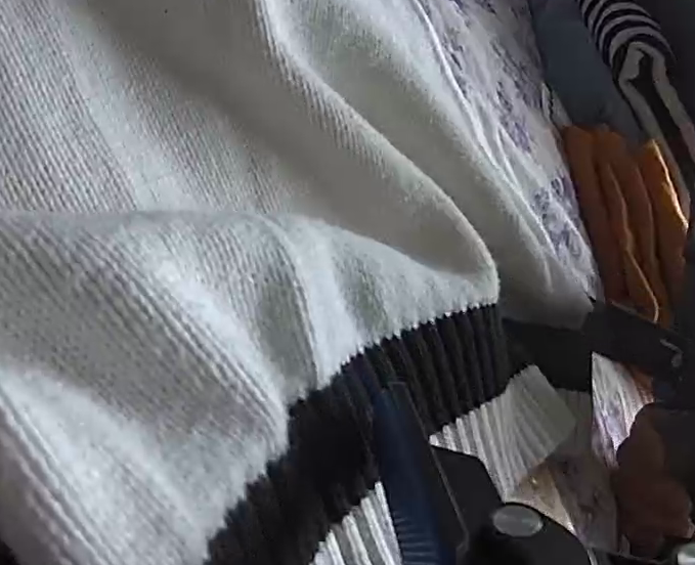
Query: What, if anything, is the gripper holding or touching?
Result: It seems to be touching the ribbed edge of the white knit garment.
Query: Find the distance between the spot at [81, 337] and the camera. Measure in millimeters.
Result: 84
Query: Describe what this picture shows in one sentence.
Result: A white knit garment with a black-and-white ribbed edge lies on a white cloth with purple flowers, with dark gripper parts at the lower right and orange and striped fabrics behind.
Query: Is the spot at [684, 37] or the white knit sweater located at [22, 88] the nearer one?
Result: white knit sweater located at [22, 88]
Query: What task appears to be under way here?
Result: It looks like a knit garment is being handled, perhaps to fold or arrange it.
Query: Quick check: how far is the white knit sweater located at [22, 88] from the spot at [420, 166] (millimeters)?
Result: 125
